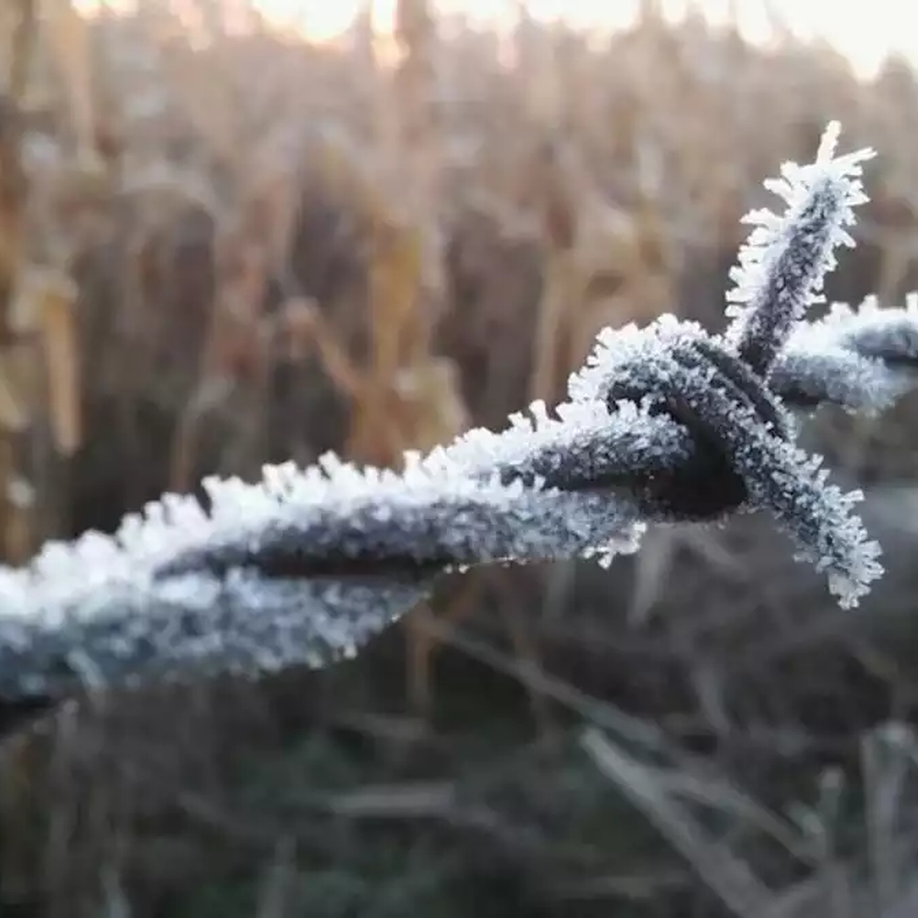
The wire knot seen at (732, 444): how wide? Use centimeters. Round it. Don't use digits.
One centimetre.

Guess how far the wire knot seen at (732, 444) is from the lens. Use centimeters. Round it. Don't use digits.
Fourteen centimetres.

